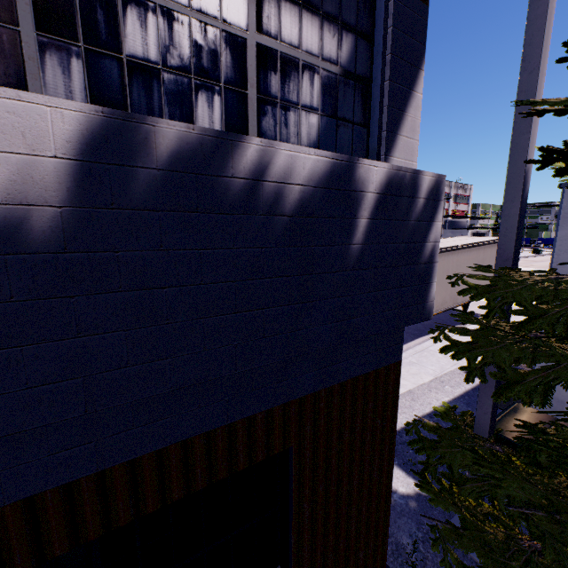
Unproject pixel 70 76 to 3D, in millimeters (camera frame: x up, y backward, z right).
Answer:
(1092, -1497, -1125)

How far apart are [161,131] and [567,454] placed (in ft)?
8.43

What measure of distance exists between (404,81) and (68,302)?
316 cm

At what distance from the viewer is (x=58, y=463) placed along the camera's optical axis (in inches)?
63.2

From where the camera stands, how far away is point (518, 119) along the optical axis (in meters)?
3.14

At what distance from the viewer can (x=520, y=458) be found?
10.9 feet

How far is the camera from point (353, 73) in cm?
247

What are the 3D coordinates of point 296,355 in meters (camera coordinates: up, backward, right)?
(-0.54, -2.16, 0.10)

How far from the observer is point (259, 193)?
71.0 inches

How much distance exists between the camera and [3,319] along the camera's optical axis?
1.25m

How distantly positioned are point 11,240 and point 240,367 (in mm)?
1347

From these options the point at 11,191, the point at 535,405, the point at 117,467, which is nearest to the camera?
the point at 11,191

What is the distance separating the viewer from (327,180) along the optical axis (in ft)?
6.79

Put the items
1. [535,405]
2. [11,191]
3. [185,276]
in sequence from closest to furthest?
[11,191], [185,276], [535,405]

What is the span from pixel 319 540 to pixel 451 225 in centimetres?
7056

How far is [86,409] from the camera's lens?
147 centimetres

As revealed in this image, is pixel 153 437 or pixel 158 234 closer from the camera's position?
pixel 158 234

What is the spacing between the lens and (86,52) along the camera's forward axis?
1.52 meters

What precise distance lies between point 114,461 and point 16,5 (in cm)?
248

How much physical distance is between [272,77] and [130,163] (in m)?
1.32

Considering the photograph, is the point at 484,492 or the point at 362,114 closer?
the point at 362,114

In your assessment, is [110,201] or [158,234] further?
[158,234]

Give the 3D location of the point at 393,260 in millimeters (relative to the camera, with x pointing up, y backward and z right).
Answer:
(216, -2605, 1006)
